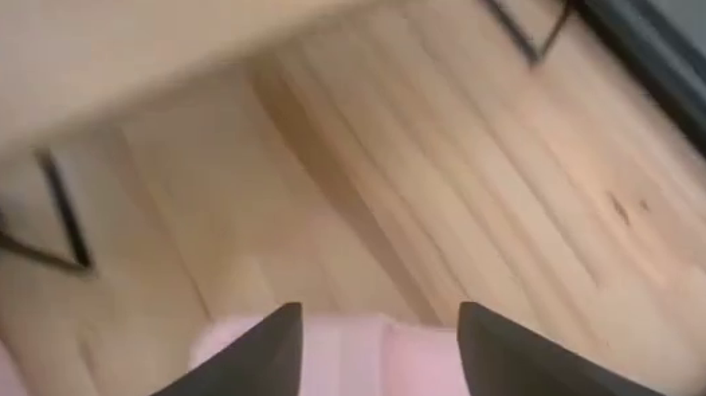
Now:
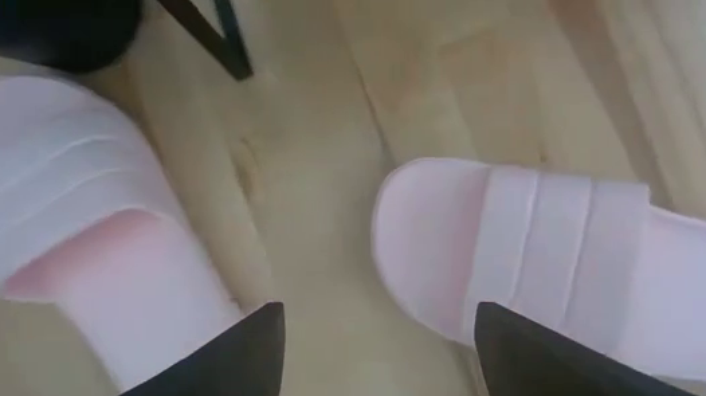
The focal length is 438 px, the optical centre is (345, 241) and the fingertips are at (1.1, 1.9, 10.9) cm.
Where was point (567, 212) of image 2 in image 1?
[326, 347]
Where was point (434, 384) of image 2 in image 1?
out of view
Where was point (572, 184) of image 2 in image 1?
[327, 324]
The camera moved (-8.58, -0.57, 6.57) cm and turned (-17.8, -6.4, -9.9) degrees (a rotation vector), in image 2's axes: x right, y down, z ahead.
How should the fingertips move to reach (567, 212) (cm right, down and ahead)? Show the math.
In image 1: (326, 347)
Lens distortion: small
Without the rotation = (326, 347) rotated by (17.8, 6.4, 9.9) degrees = (369, 209)
Parallax in x = 369 - 567 = -198 px
Pixels from centre = 369 - 345 = 24 px
Depth = (focal length × move right - pixels from centre × move ahead) / parallax = (438 × (-8.58) - 24 × 6.57) / (-198) = (-3758.04 - 157.68) / (-198) = -3915.72 / (-198) = 19.8 cm
Right of the camera = (x - centre x) × depth / focal length = (567 - 345) × 19.8 / 438 = 10.0 cm
Down from the camera = (y - centre y) × depth / focal length = (212 - 241) × 19.8 / 438 = -1.3 cm
From the fingertips = (right, down, depth) - fingertips = (10.0, -1.3, 19.8) - (1.1, 1.9, 10.9) = (8.9, -3.2, 8.9) cm
Would the fingertips close on that exact spot? no
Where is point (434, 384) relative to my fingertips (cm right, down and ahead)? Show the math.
In image 1: out of view, so can't triangulate
Estimated depth ≈ 25.4 cm
Right of the camera = (x - centre x) × depth / focal length = (434 - 345) × 25.4 / 438 = 5.2 cm
Down from the camera = (y - centre y) × depth / focal length = (384 - 241) × 25.4 / 438 = 8.3 cm
From the fingertips = (right, down, depth) - fingertips = (5.2, 8.3, 25.4) - (1.1, 1.9, 10.9) = (4.1, 6.4, 14.5) cm
Would the fingertips close on that exact spot? no
